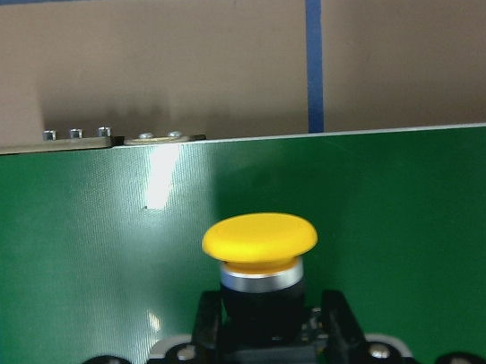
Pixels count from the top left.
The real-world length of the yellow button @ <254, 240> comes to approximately 0.039 m.
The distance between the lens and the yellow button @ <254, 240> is 0.135 m.
